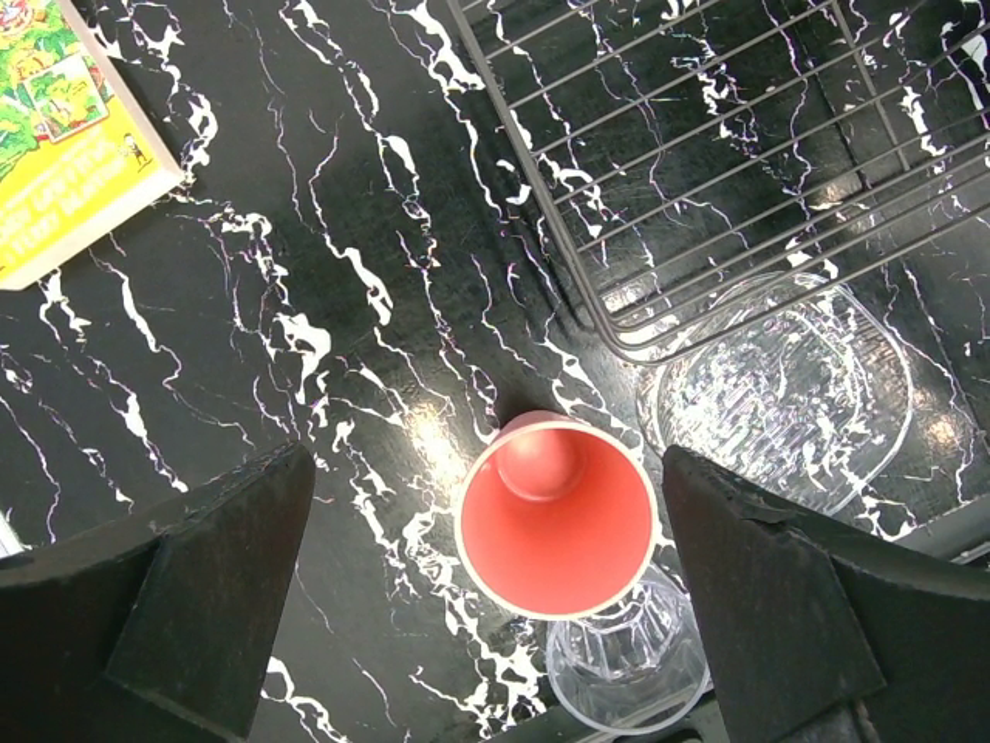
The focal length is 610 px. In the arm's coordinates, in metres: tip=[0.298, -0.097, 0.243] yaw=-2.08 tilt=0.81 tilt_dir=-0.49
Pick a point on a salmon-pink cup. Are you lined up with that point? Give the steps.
Salmon-pink cup: at (554, 530)
Where the gripper would land if it went straight down: (499, 385)
Error right in the image ≈ 0.032 m
Error up in the image ≈ -0.078 m
Image right, in the arm's axes = (cos(yaw), sin(yaw)) = (cos(-2.08), sin(-2.08)) = (-0.487, -0.873)
Image up, in the arm's axes = (-sin(yaw), cos(yaw)) = (0.873, -0.487)
Move = error right · image right + error up · image up = 0.032 · (-0.487, -0.873) + (-0.078) · (0.873, -0.487) = (-0.084, 0.010) m
New position = tip + move = (0.298, -0.097) + (-0.084, 0.010) = (0.214, -0.087) m
Length of the move = √((-0.084)² + 0.010²) = 0.085 m
Lined up (within 0.02 m)? 0.085 ≥ 0.02, so no
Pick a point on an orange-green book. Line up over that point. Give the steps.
Orange-green book: at (84, 158)
Where the gripper would land if it went straight down: (499, 385)
Error right in the image ≈ -0.245 m
Error up in the image ≈ 0.133 m
Image right, in the arm's axes = (cos(yaw), sin(yaw)) = (cos(-2.08), sin(-2.08)) = (-0.487, -0.873)
Image up, in the arm's axes = (-sin(yaw), cos(yaw)) = (0.873, -0.487)
Move = error right · image right + error up · image up = -0.245 · (-0.487, -0.873) + 0.133 · (0.873, -0.487) = (0.235, 0.149) m
New position = tip + move = (0.298, -0.097) + (0.235, 0.149) = (0.533, 0.052) m
Length of the move = √(0.235² + 0.149²) = 0.278 m
Lined up before the move (within 0.02 m)? 0.278 ≥ 0.02, so no
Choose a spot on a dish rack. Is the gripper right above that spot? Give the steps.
Dish rack: at (809, 99)
Where the gripper would land if it went straight down: (499, 385)
Error right in the image ≈ 0.186 m
Error up in the image ≈ 0.177 m
Image right, in the arm's axes = (cos(yaw), sin(yaw)) = (cos(-2.08), sin(-2.08)) = (-0.487, -0.873)
Image up, in the arm's axes = (-sin(yaw), cos(yaw)) = (0.873, -0.487)
Move = error right · image right + error up · image up = 0.186 · (-0.487, -0.873) + 0.177 · (0.873, -0.487) = (0.064, -0.249) m
New position = tip + move = (0.298, -0.097) + (0.064, -0.249) = (0.362, -0.346) m
Length of the move = √(0.064² + (-0.249)²) = 0.257 m
Lined up (within 0.02 m)? 0.257 ≥ 0.02, so no
